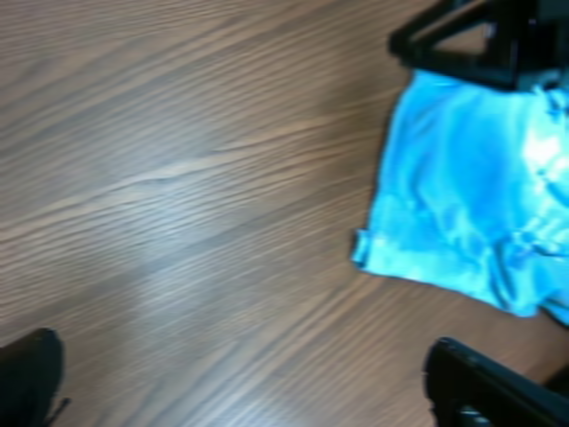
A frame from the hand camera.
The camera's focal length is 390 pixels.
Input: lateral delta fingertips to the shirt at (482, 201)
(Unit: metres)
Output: right 0.248
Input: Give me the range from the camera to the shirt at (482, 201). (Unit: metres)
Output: 0.402
